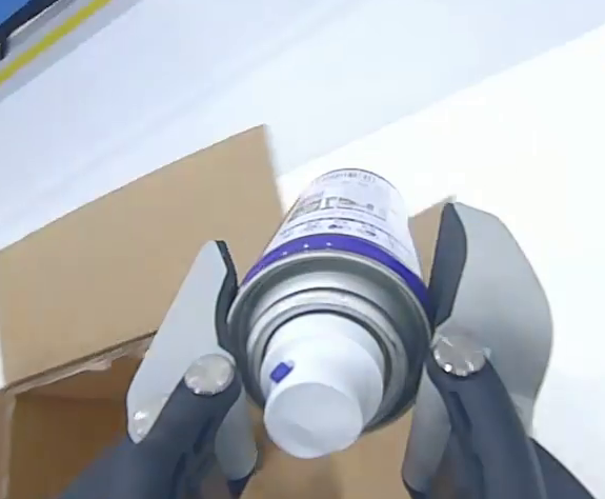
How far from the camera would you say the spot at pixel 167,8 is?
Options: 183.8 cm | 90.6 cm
183.8 cm

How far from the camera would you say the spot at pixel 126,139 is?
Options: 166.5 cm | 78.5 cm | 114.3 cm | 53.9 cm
166.5 cm

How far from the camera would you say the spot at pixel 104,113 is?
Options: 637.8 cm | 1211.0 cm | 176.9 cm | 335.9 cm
176.9 cm

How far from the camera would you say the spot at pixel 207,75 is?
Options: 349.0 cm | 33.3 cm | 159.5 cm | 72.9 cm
159.5 cm

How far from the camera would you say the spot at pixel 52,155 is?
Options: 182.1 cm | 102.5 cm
182.1 cm

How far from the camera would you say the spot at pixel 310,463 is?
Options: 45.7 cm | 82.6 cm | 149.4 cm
45.7 cm

